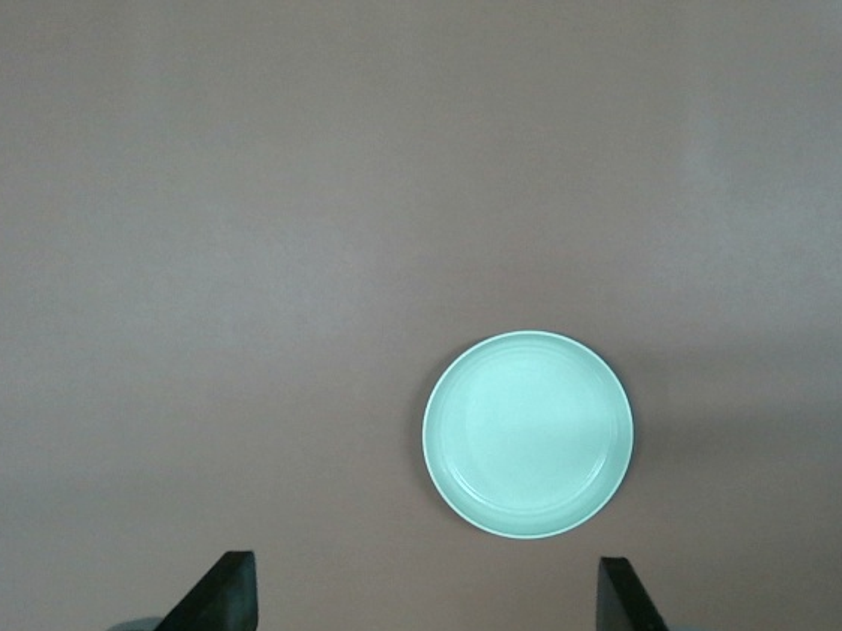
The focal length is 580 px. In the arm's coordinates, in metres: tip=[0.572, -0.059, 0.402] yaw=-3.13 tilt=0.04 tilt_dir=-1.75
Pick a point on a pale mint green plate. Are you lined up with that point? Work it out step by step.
Pale mint green plate: pixel (528, 420)
Where the gripper would land: (452, 408)
Error right in the image ≈ 0.074 m
Error up in the image ≈ -0.013 m
Image right, in the arm's axes = (cos(yaw), sin(yaw)) = (cos(-3.13), sin(-3.13)) = (-1.000, -0.012)
Image up, in the arm's axes = (-sin(yaw), cos(yaw)) = (0.012, -1.000)
Move = error right × image right + error up × image up = 0.074 × (-1.000, -0.012) + (-0.013) × (0.012, -1.000) = (-0.074, 0.012) m
Target = tip + move = (0.572, -0.059) + (-0.074, 0.012) = (0.498, -0.047) m
Distance to move = √((-0.074)² + 0.012²) = 0.075 m
Lined up (within 0.02 m)? 0.075 ≥ 0.02, so no
